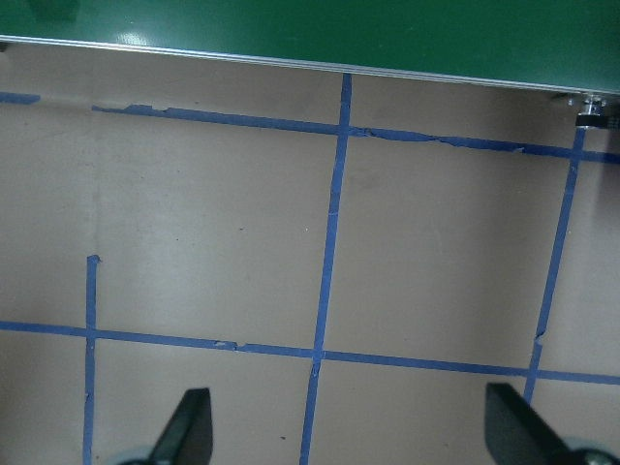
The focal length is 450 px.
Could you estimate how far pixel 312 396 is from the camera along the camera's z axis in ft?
1.64

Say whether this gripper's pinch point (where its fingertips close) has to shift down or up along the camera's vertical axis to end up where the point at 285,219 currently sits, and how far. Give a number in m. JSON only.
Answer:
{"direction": "up", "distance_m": 0.071}

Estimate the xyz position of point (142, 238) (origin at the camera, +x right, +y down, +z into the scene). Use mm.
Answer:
(-176, 7, 468)

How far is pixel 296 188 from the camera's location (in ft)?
1.51

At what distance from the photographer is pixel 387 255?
473 mm

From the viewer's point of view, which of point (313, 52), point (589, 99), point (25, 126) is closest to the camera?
point (313, 52)

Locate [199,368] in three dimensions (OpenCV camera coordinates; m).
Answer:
(-0.124, 0.149, 0.493)

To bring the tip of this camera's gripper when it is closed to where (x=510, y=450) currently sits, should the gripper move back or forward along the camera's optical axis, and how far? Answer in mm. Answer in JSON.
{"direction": "back", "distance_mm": 34}

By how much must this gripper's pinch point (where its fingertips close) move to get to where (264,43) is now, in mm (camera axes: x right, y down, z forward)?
(-50, -212, 208)

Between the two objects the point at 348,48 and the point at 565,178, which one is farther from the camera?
the point at 565,178

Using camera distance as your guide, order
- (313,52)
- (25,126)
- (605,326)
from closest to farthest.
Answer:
(313,52) → (25,126) → (605,326)

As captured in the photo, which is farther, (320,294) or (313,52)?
(320,294)

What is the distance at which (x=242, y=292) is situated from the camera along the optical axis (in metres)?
0.48

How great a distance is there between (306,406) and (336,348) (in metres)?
0.08

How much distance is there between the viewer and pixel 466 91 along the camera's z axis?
1.454 feet

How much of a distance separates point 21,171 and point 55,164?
0.04m

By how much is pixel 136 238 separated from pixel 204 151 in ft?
0.38

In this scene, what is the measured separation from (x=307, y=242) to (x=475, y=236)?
17.5 cm

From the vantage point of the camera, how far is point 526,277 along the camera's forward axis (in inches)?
18.82

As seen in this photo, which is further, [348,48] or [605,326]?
[605,326]

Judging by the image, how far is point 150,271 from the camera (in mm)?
474

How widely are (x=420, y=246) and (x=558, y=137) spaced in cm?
17.5

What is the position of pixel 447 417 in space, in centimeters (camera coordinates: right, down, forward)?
(15.2, 20.7, 50.6)

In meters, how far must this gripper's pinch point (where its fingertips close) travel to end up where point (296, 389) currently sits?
0.36

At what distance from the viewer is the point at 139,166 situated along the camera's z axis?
1.491 feet

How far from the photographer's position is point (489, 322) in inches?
19.15

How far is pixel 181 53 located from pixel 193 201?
0.486ft
